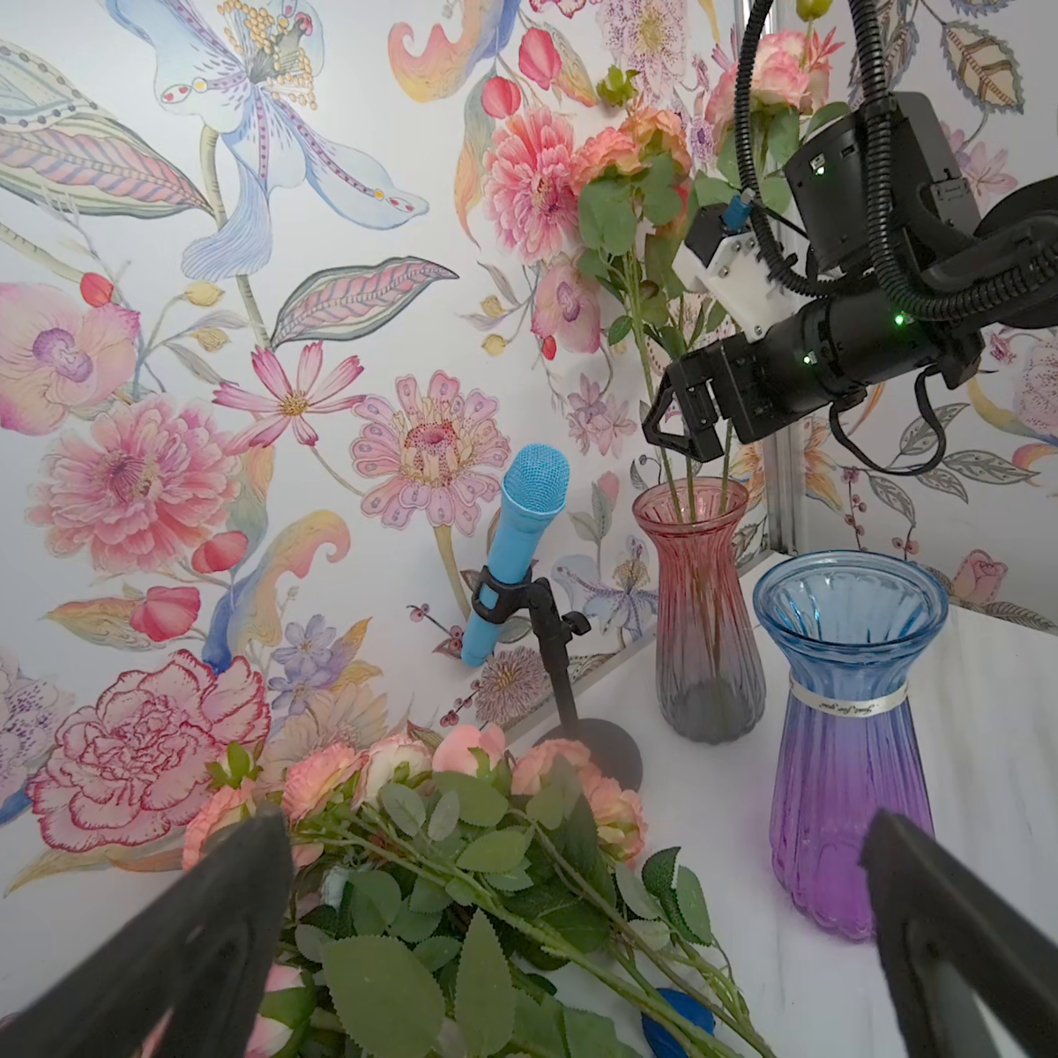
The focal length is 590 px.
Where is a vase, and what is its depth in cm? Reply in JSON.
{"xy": [848, 607], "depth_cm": 36.7}
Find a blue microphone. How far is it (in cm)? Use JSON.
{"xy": [537, 479], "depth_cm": 41.5}
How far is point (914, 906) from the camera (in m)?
0.083
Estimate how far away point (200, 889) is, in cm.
7.7
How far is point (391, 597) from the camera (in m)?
0.538
